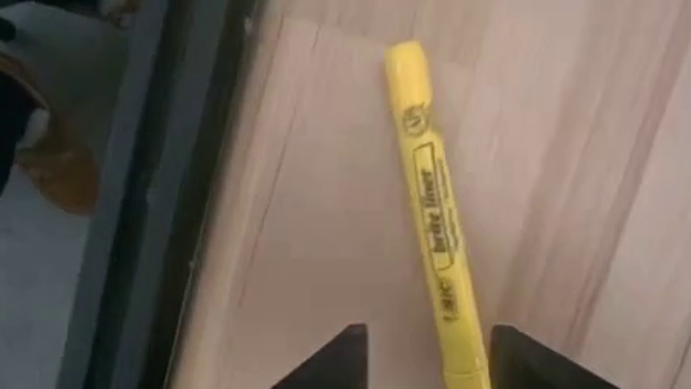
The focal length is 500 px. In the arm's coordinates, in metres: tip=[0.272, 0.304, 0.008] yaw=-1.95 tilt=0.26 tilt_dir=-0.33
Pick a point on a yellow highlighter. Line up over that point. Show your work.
Yellow highlighter: pixel (444, 280)
Spot straight below the gripper: (429, 341)
Gap right in the picture ≈ 0.003 m
Gap up in the picture ≈ 0.014 m
Picture right, in the arm's axes = (cos(yaw), sin(yaw)) = (cos(-1.95), sin(-1.95)) = (-0.370, -0.929)
Picture up, in the arm's axes = (-sin(yaw), cos(yaw)) = (0.929, -0.370)
Move = gap right · picture right + gap up · picture up = 0.003 · (-0.370, -0.929) + 0.014 · (0.929, -0.370) = (0.012, -0.008) m
Target = tip + move = (0.272, 0.304) + (0.012, -0.008) = (0.284, 0.296) m
Distance to move = √(0.012² + (-0.008)²) = 0.014 m
Lined up to begin with (within 0.02 m)? 0.014 < 0.02, so yes
